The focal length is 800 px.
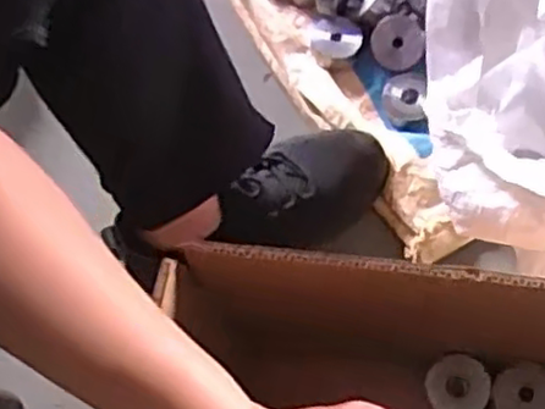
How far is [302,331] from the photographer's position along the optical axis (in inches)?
24.61

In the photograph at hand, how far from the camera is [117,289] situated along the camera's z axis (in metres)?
0.378

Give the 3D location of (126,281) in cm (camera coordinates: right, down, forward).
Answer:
(-6.7, 3.7, 38.4)

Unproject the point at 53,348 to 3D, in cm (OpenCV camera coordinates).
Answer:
(-9.8, 6.6, 37.3)

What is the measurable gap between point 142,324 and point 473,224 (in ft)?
0.907

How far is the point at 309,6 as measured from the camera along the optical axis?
808mm

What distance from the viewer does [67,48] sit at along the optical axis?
479mm

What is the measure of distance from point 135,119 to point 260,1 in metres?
0.331

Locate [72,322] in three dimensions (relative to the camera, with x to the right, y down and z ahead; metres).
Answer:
(-0.088, 0.054, 0.369)

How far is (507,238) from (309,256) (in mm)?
165

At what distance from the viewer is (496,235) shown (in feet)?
1.791

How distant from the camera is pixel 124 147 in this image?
1.828 ft

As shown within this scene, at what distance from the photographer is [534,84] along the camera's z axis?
0.705 m

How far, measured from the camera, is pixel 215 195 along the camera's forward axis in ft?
1.984

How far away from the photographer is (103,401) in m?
0.384
